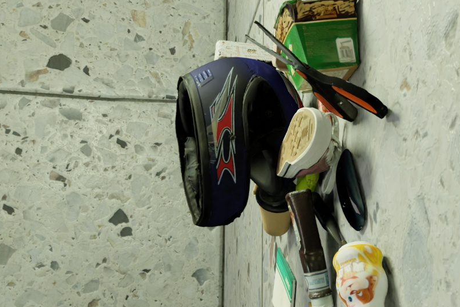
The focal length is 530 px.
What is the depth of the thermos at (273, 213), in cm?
115.9
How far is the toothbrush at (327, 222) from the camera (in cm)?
85.7
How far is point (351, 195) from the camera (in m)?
0.754
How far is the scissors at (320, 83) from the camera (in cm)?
69.9
